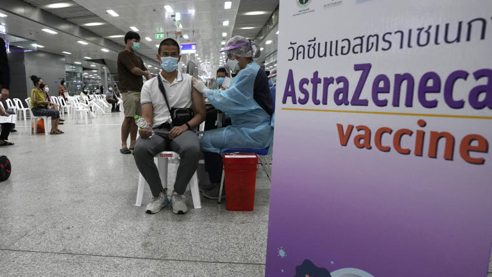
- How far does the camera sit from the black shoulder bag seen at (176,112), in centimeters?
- 288.3 centimeters
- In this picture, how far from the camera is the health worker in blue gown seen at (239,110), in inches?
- 106.2 inches
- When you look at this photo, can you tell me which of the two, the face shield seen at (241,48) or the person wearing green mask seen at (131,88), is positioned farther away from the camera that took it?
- the person wearing green mask
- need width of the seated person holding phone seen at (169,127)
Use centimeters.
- 50.2 centimeters
